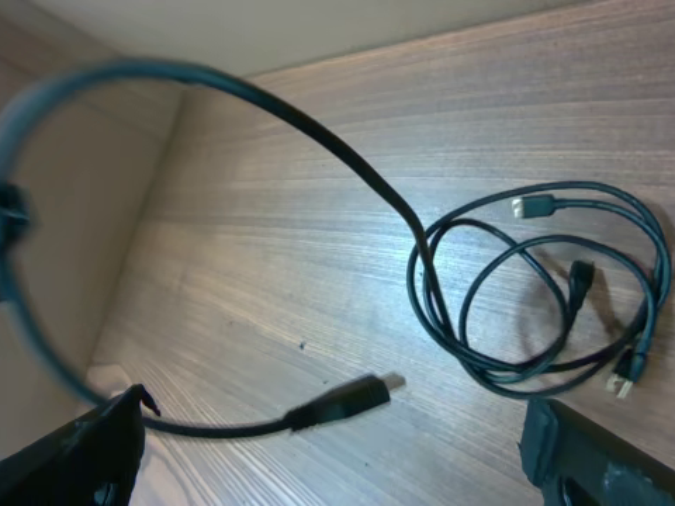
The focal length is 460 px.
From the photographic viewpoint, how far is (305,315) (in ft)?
1.726

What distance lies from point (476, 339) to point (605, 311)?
0.100m

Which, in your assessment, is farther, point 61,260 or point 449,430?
point 61,260

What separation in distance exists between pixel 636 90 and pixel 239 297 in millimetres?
494

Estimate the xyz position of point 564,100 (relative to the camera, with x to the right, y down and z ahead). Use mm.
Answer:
(193, -130, 383)

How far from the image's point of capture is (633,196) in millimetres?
328

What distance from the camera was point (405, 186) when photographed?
0.477 metres

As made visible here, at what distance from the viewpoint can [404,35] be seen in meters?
0.530

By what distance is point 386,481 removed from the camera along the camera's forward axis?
0.402m

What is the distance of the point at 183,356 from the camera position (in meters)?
0.681

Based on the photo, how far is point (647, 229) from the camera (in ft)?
1.026

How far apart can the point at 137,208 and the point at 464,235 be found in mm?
730

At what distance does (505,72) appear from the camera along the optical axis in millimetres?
430

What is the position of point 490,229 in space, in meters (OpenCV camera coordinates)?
(0.133, -0.020, 0.396)

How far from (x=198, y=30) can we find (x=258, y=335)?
46.1 cm

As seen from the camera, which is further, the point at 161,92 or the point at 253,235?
the point at 161,92

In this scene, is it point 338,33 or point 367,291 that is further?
point 338,33

